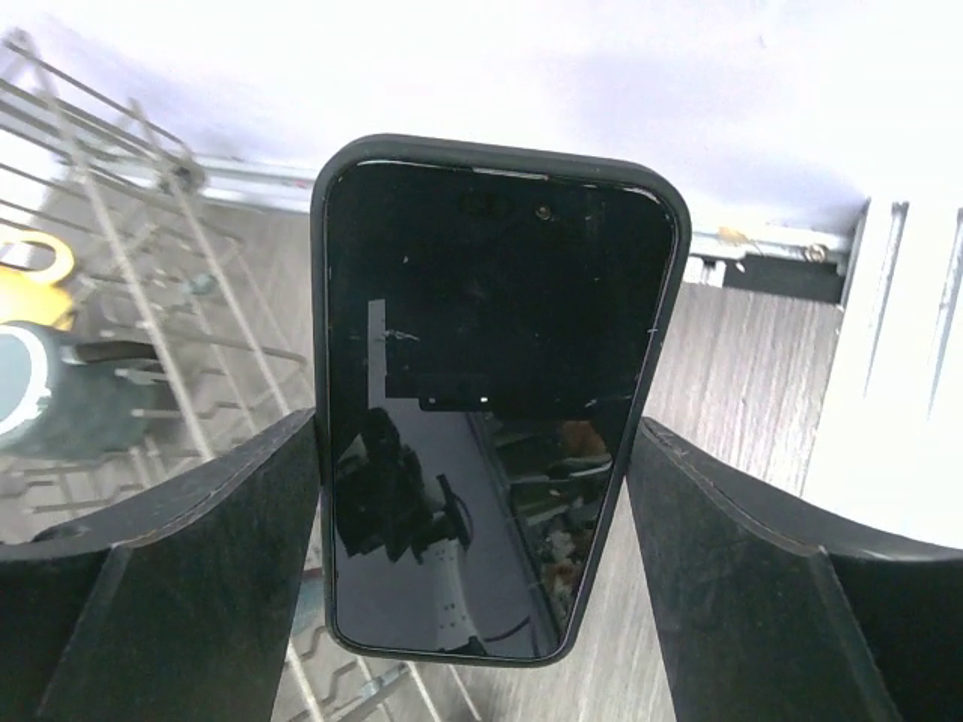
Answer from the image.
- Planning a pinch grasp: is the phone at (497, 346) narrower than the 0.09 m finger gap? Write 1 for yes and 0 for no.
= 1
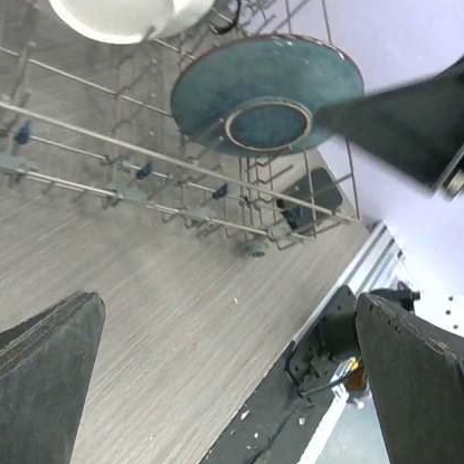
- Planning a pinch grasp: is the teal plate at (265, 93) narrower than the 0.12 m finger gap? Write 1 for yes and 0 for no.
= 0
